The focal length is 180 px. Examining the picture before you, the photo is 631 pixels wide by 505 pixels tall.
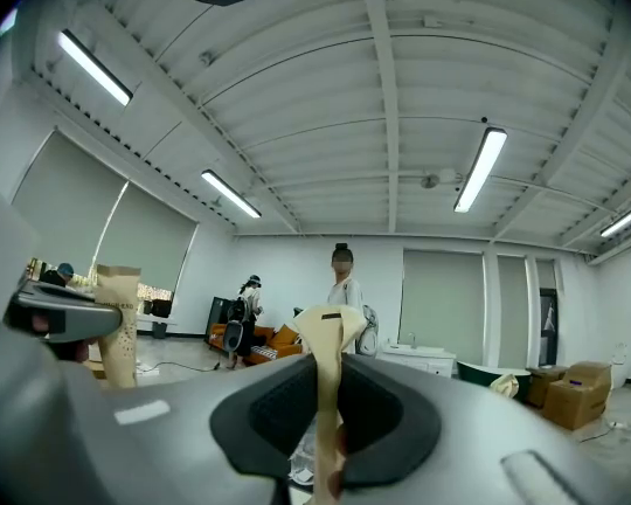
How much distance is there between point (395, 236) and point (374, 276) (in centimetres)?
85.3

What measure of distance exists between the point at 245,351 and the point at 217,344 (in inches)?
29.87

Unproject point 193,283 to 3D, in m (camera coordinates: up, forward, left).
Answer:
(-0.632, 3.453, 2.695)

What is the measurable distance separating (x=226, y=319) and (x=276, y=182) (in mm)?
2853

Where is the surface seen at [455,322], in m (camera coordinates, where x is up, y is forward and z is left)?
(-1.114, 2.255, -2.292)

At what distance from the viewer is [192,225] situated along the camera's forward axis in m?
3.561

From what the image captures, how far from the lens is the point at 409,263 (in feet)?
9.383

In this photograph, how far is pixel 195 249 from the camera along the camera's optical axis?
11.649 feet

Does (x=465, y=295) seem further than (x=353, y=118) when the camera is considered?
Yes

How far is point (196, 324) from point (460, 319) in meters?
5.250

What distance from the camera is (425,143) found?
1.444 meters

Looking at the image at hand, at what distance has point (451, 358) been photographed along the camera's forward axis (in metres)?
1.657

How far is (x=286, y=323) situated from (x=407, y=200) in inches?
116.39

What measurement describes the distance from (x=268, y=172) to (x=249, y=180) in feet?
0.935

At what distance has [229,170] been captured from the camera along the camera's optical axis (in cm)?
211.3

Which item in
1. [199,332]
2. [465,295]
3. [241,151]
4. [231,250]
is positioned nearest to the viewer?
[241,151]

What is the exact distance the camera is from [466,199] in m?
1.542

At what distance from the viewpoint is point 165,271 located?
3.027 m

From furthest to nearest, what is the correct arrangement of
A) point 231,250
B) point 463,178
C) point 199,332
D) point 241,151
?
point 231,250 → point 199,332 → point 241,151 → point 463,178

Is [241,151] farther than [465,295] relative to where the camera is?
No

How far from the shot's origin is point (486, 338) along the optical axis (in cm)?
190.7

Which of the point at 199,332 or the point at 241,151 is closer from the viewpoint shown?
the point at 241,151

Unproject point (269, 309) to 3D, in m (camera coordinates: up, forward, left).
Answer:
(-1.146, 3.442, 0.955)
